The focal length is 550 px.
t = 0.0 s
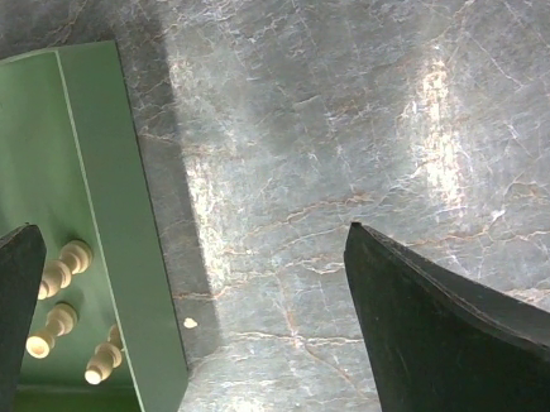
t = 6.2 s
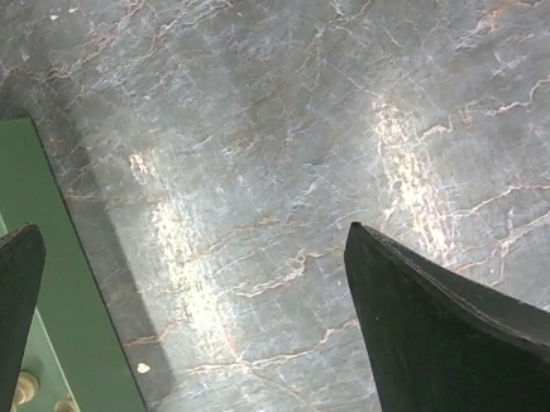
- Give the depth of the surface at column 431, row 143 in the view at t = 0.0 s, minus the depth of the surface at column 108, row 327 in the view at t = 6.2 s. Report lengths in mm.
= -48
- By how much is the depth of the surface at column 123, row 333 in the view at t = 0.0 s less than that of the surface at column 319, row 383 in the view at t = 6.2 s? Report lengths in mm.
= 70
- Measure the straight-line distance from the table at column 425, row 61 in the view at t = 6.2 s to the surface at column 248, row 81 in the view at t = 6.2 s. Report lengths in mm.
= 80
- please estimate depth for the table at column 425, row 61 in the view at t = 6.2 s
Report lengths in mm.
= 252
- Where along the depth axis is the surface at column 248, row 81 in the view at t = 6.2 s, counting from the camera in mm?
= 259
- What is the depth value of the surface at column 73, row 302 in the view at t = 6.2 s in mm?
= 263
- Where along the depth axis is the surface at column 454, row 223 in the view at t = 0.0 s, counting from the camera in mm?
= 254
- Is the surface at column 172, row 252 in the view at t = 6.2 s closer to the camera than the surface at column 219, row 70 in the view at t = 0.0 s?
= No.
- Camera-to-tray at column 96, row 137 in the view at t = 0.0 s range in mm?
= 215
